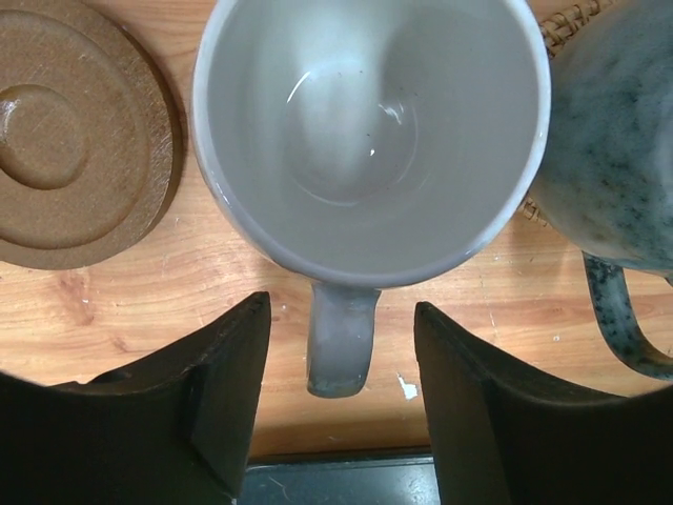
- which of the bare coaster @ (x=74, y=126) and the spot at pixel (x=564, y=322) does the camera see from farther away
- The spot at pixel (x=564, y=322).
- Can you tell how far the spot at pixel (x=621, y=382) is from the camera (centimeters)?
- 22.0 centimeters.
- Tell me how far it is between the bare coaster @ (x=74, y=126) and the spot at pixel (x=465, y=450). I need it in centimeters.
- 18.4 centimeters.
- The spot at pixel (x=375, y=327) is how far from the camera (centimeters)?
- 20.3 centimeters.
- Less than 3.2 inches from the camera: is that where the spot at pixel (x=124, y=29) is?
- No.
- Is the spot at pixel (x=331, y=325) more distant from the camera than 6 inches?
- No.
